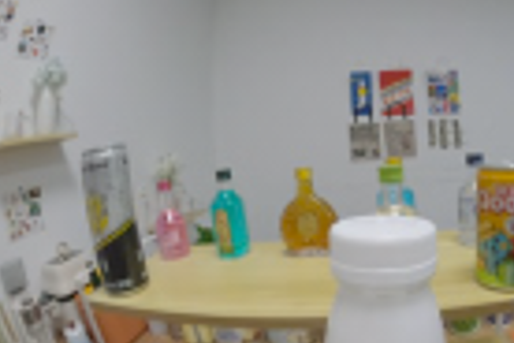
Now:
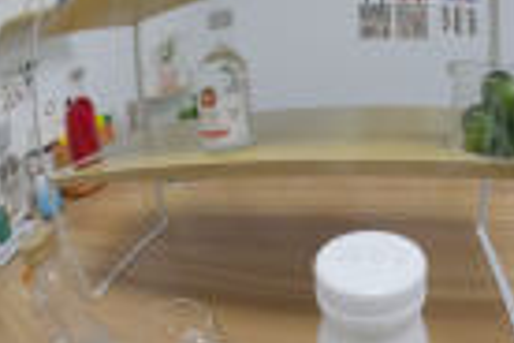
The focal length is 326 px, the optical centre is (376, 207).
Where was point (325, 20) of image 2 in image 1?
[317, 142]
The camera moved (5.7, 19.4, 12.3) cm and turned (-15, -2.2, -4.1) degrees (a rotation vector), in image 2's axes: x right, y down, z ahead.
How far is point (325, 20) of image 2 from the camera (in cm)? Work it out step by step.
Same point in image 1: (317, 142)
Lens distortion: too large to triangulate
Depth ≈ 173.2 cm
